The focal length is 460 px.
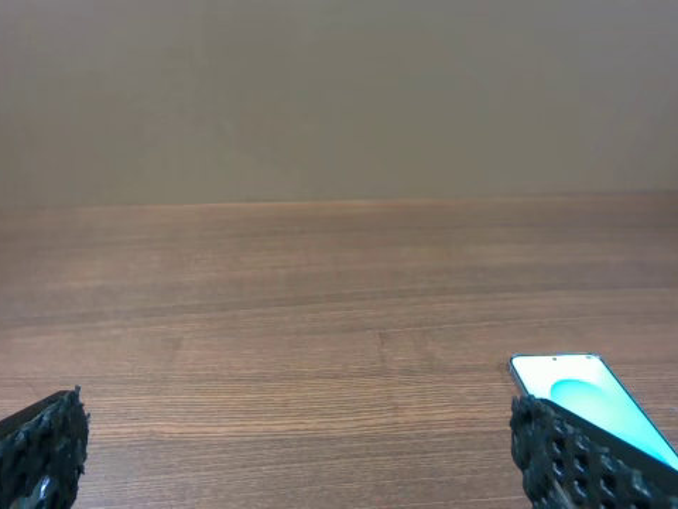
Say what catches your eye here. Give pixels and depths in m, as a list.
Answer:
- phone (592,396): 0.326 m

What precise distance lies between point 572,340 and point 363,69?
36.9 centimetres

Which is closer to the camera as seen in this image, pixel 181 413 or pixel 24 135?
pixel 181 413

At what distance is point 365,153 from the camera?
0.60 meters

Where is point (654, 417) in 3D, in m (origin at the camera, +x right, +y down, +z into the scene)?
(0.212, 0.110, 0.320)

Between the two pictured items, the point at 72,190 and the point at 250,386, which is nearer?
the point at 250,386

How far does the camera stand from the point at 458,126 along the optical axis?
600 millimetres

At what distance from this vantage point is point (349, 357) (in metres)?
0.36

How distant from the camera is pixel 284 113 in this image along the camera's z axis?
0.56m

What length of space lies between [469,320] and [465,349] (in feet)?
0.13

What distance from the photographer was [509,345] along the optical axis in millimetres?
380

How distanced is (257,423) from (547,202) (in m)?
0.50

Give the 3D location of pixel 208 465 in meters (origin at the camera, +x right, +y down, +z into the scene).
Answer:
(-0.080, 0.129, 0.274)

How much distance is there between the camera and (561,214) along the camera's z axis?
601 millimetres

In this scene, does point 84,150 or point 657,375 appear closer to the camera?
point 657,375

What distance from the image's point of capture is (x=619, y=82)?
23.43 inches

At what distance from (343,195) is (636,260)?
345 mm

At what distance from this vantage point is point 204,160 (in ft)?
1.91
